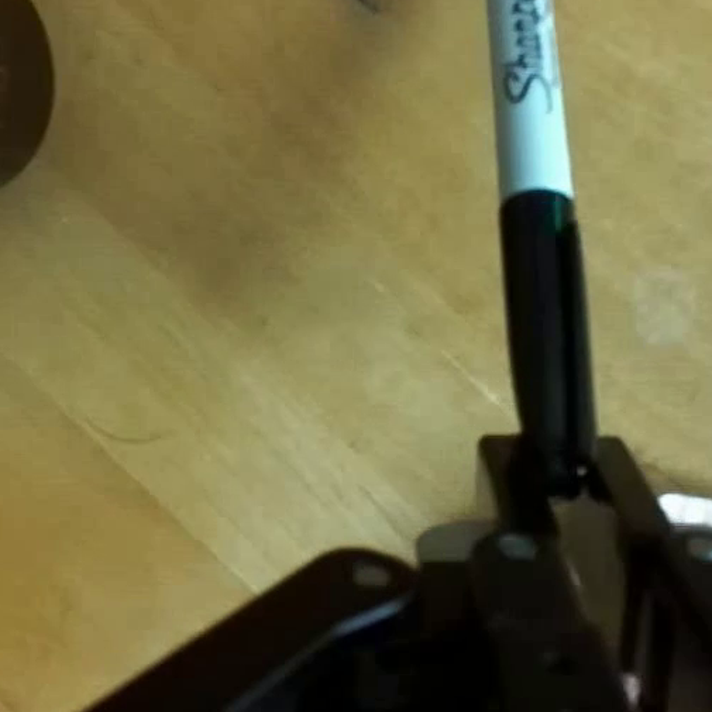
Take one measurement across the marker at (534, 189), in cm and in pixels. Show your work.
Physical span ≈ 1.1 cm
Edge pixels: (500, 192), (573, 186)
Apparent span = √((573 − 500)² + (192 − 186)²) = 73 px
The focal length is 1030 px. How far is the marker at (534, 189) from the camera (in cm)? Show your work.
Depth = focal length × physical span ÷ apparent span = 1030 × 1.1 ÷ 73 = 15.5 cm
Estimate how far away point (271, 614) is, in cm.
11.3
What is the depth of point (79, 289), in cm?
25.4
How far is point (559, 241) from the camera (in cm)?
16.1
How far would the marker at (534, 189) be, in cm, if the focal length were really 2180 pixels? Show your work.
Depth = focal length × physical span ÷ apparent span = 2180 × 1.1 ÷ 73 = 32.8 cm
